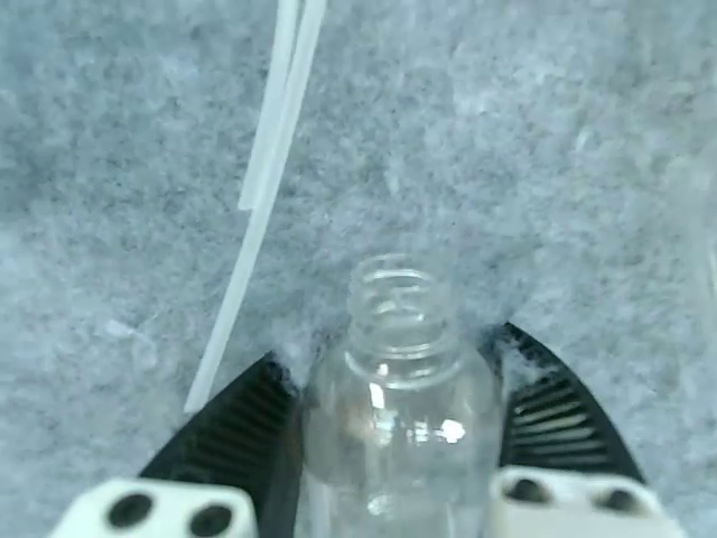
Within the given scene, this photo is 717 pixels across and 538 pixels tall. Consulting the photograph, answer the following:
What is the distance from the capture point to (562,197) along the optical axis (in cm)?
10.3

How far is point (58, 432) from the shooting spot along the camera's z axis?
0.136 meters

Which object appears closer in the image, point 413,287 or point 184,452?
point 184,452

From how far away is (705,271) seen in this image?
108 mm

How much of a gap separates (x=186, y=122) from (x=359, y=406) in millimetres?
68

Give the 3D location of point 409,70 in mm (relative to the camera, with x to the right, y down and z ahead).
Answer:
(10, -37, 95)

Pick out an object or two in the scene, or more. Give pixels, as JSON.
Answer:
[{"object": "uncapped bottle", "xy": [402, 392]}]

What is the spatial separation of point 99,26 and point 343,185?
0.054 metres

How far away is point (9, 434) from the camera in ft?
0.451

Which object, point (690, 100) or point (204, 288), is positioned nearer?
point (690, 100)

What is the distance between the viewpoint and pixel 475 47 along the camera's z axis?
0.304ft

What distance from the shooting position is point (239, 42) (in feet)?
0.309

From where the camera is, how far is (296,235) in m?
0.109

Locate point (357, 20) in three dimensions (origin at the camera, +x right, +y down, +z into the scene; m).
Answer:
(0.000, -0.045, 0.092)

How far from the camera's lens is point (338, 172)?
10.3cm

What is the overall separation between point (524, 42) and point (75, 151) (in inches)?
3.56
